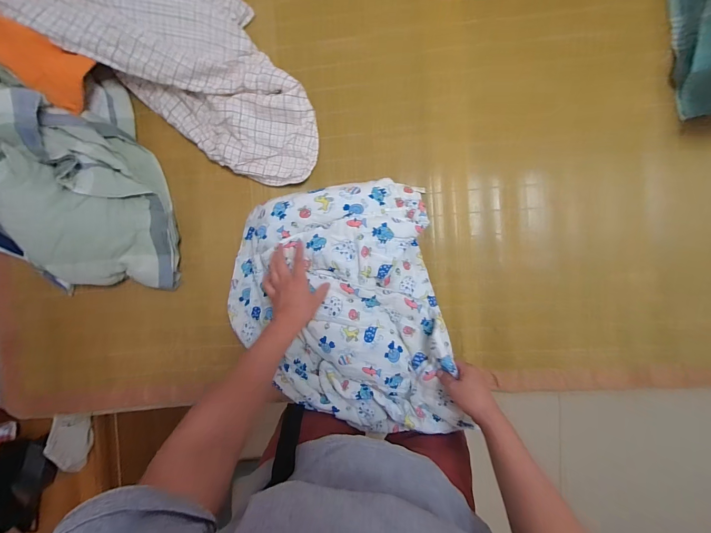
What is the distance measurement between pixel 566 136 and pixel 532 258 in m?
0.26

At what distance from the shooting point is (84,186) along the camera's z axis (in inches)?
24.71

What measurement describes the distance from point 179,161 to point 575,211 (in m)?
0.87

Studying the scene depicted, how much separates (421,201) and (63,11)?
76.9 centimetres

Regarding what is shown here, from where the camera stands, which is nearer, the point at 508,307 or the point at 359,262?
the point at 359,262

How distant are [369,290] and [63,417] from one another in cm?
81.0

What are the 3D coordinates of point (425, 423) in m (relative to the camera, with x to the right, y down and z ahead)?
(0.134, 0.300, 0.621)

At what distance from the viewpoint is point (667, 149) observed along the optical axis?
2.205 ft

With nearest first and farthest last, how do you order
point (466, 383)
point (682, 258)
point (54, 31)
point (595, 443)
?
1. point (466, 383)
2. point (54, 31)
3. point (682, 258)
4. point (595, 443)

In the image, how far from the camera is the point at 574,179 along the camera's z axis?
0.68m

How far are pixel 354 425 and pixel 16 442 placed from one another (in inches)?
33.14

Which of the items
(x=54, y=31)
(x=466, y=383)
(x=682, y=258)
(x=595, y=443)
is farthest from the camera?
(x=595, y=443)

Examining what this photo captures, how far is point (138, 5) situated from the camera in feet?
2.05

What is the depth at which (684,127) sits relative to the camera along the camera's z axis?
662mm

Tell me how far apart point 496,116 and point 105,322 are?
1.01 metres

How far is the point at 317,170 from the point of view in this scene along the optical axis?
2.293ft

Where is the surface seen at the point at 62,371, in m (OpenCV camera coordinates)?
(-0.704, 0.252, 0.781)

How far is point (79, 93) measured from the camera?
2.149 ft

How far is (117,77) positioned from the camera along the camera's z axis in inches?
28.14

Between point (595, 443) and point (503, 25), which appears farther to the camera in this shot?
point (595, 443)

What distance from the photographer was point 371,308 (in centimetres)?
64.8

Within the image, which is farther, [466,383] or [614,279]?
[614,279]

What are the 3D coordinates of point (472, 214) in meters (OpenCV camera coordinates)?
(0.247, -0.110, 0.689)
